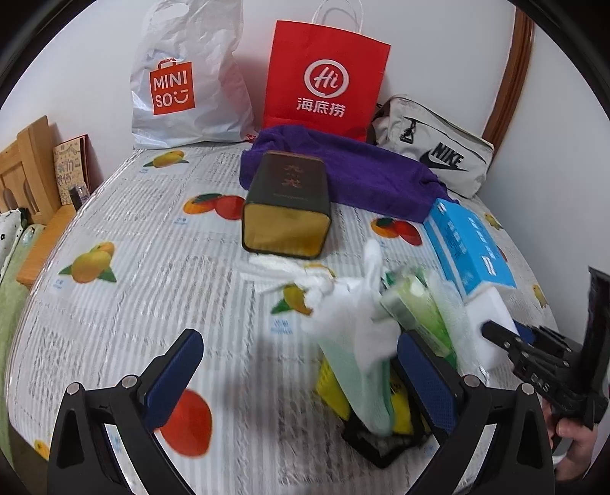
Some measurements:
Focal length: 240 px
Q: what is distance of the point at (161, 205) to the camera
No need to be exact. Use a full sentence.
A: The distance from the camera to the point at (161, 205) is 26 cm.
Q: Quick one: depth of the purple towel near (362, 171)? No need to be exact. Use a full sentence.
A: The purple towel near (362, 171) sits 41 cm from the camera.
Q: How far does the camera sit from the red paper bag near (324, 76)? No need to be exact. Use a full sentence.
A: The range from the camera to the red paper bag near (324, 76) is 34 cm.
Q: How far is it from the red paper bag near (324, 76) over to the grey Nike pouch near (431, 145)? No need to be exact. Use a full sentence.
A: Taking depth into account, the red paper bag near (324, 76) and the grey Nike pouch near (431, 145) are 28 cm apart.
